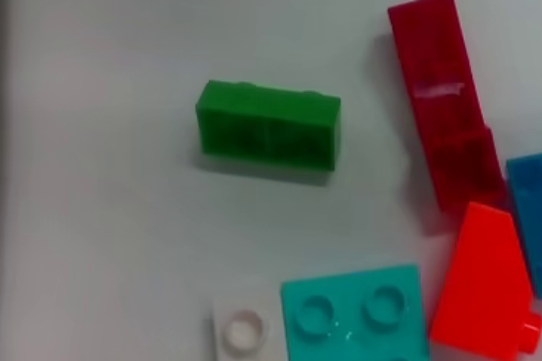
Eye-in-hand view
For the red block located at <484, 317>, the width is two centimetres.
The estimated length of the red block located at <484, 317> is three centimetres.
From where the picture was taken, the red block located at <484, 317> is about nineteen centimetres away.
